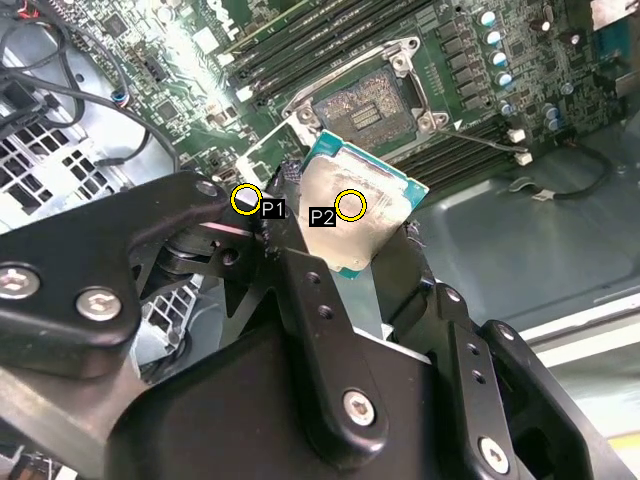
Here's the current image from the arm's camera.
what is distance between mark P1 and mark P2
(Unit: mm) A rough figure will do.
41 millimetres
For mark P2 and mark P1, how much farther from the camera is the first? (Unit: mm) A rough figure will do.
24 millimetres
